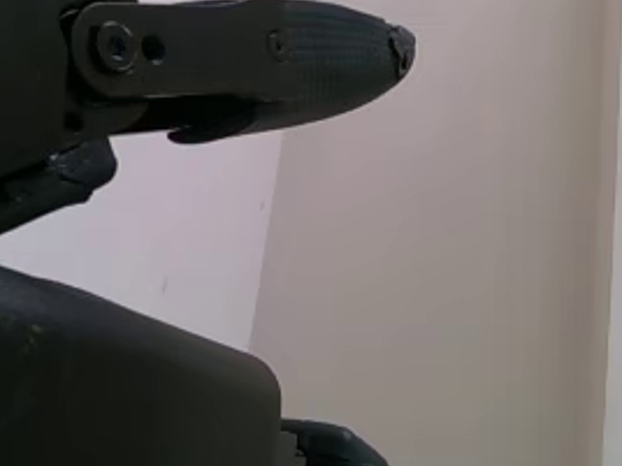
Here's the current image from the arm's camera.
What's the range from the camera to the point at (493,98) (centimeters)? Depth: 69.4 cm.
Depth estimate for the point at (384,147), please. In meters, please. It's 0.694 m away.
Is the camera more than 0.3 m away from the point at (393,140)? yes
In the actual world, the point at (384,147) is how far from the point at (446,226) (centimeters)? 7.5 cm
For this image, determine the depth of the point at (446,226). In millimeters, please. Roughly 677 mm from the viewpoint.
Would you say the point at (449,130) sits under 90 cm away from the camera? yes
